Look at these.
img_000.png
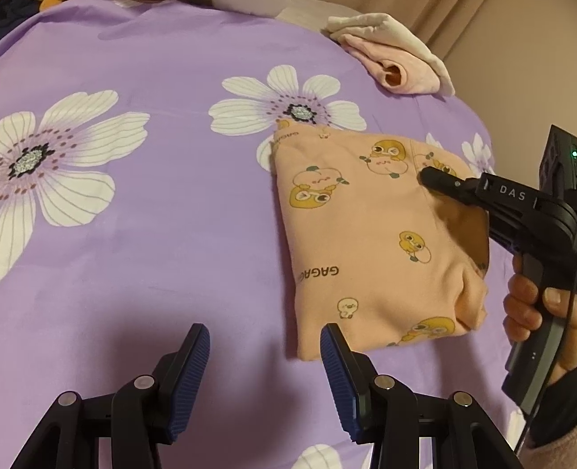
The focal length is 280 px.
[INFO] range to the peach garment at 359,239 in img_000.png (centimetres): 18.5
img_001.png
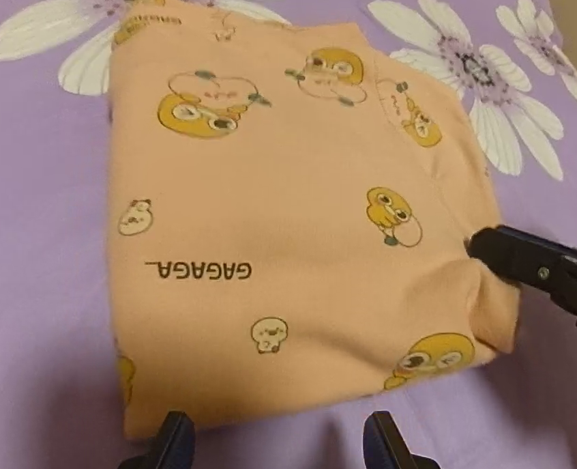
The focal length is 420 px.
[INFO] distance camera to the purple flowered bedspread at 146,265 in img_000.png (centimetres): 17.1
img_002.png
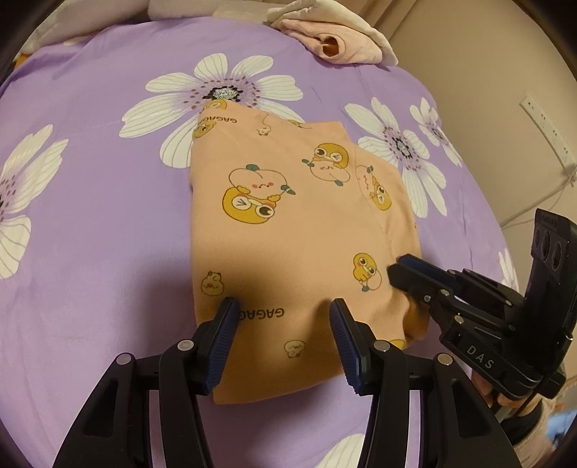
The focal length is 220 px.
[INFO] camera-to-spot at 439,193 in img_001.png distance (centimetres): 19.1
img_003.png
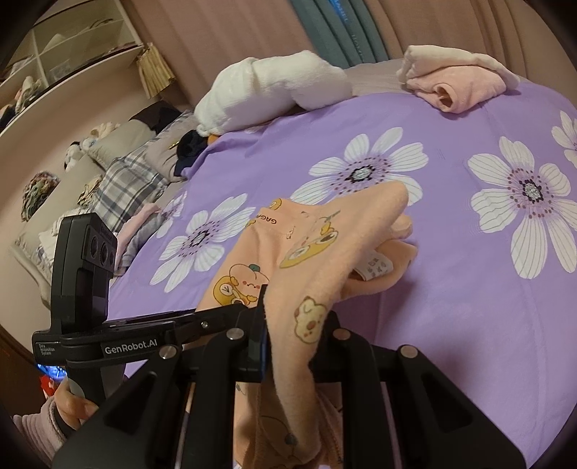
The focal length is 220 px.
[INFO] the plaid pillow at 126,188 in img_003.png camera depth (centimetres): 76.1
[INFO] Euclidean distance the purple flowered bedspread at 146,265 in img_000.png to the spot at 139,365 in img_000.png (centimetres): 6.9
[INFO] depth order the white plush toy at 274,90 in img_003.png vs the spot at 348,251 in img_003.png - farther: white plush toy at 274,90 in img_003.png
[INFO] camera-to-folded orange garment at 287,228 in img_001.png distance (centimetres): 15.1
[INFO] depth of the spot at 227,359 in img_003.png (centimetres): 6.4
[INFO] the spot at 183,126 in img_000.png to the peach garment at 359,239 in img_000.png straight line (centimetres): 21.5
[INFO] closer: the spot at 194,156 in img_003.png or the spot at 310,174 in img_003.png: spot at 310,174 in img_003.png
